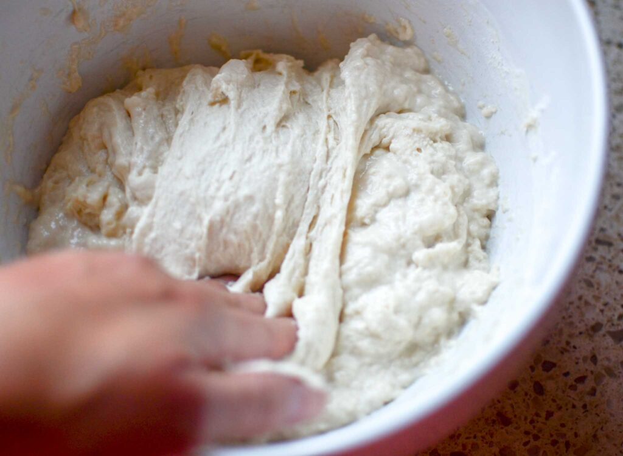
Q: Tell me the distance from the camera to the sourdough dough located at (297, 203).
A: approx. 0.429 metres
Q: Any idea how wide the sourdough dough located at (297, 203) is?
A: approx. 0.220 metres
